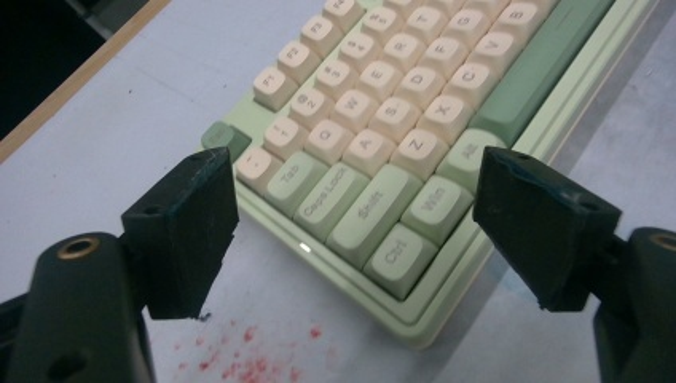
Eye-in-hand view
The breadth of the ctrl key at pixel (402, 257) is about 1.6 cm.
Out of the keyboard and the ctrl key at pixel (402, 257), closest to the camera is the ctrl key.
